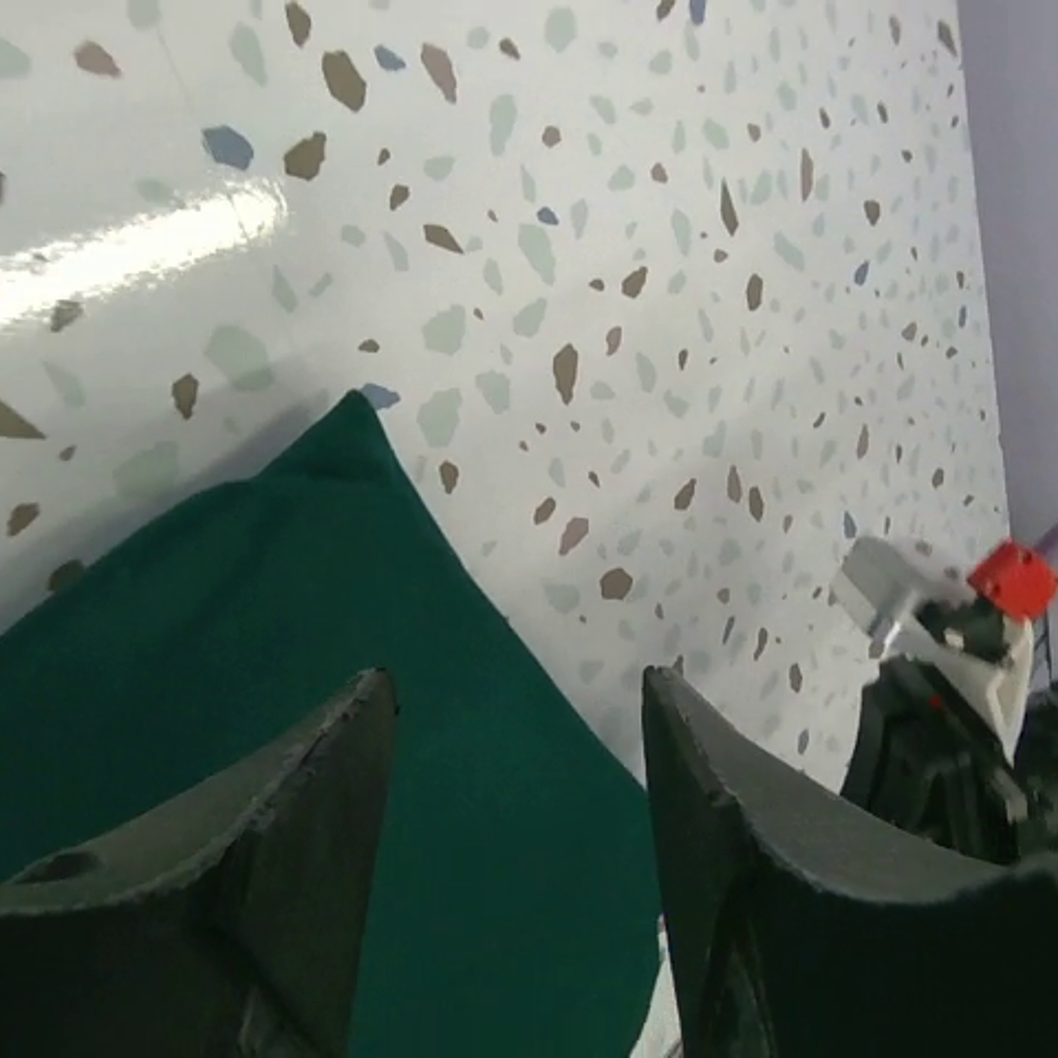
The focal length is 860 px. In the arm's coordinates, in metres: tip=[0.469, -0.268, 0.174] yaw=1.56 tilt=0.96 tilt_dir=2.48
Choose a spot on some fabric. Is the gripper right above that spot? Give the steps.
Fabric: pixel (305, 574)
Going straight down, the gripper lands at: (249, 580)
Offset right in the picture ≈ 0.016 m
Offset up in the picture ≈ 0.000 m
Picture right, in the arm's axes = (cos(yaw), sin(yaw)) = (cos(1.56), sin(1.56)) = (0.011, 1.000)
Picture up, in the arm's axes = (-sin(yaw), cos(yaw)) = (-1.000, 0.011)
Move = offset right * picture right + offset up * picture up = 0.016 * (0.011, 1.000) + 0.000 * (-1.000, 0.011) = (0.000, 0.016) m
Target = tip + move = (0.469, -0.268) + (0.000, 0.016) = (0.469, -0.252) m
Distance to move = sqrt(0.000^2 + 0.016^2) = 0.016 m
Lined up (within 0.02 m)? 0.016 < 0.02, so yes
